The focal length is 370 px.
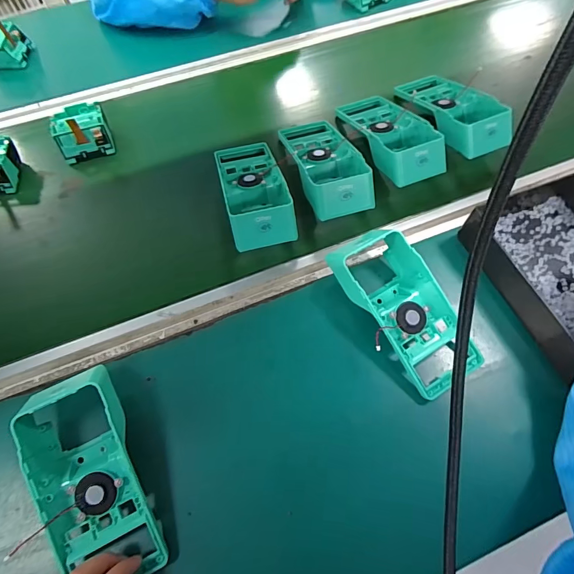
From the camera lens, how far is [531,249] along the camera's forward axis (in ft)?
1.518

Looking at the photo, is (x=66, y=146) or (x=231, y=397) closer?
(x=231, y=397)

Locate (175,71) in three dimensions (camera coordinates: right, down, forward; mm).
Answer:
(-200, -385, 651)

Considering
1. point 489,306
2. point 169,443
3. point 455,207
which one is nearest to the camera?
point 169,443

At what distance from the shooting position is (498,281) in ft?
1.423

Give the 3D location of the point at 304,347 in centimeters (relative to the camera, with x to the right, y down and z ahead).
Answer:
(2.0, 6.9, 42.5)

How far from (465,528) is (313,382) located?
0.189 m

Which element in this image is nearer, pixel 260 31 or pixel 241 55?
pixel 241 55

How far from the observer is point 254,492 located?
1.210 ft

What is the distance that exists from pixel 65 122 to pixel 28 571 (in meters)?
0.537

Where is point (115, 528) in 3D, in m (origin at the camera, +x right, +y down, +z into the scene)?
(-0.151, 0.212, 0.324)

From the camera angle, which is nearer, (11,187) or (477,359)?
(477,359)

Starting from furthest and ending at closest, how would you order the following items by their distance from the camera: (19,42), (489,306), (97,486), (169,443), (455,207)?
1. (19,42)
2. (455,207)
3. (489,306)
4. (169,443)
5. (97,486)

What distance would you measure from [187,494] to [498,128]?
0.594 metres

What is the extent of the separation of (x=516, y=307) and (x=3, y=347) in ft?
2.709

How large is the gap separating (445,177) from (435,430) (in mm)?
332

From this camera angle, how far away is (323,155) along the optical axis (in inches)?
20.70

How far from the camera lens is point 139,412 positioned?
377 millimetres

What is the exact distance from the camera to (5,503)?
33.8 cm

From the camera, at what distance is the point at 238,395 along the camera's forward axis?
0.403 m

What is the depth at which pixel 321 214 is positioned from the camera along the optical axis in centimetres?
47.2

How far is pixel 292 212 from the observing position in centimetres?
45.3

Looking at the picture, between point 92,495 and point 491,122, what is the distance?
2.106ft
